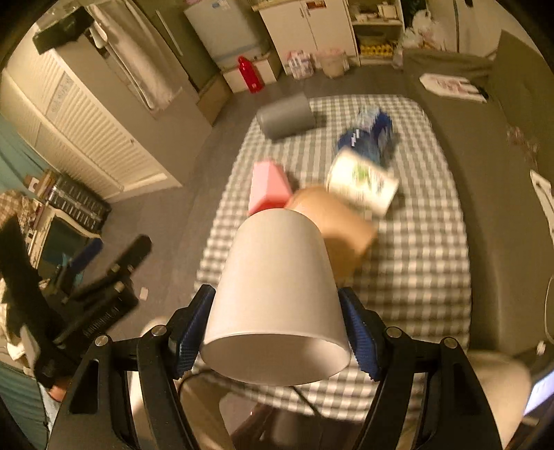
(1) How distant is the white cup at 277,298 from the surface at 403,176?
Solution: It's about 294 mm.
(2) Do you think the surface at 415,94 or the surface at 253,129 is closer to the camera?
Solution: The surface at 253,129, it seems.
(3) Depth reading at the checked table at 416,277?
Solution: Depth: 210 mm.
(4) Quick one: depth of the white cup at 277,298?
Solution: Looks like 79 mm.
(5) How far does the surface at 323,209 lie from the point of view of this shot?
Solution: That's 207 mm.
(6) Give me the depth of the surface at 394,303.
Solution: Looks like 209 mm.
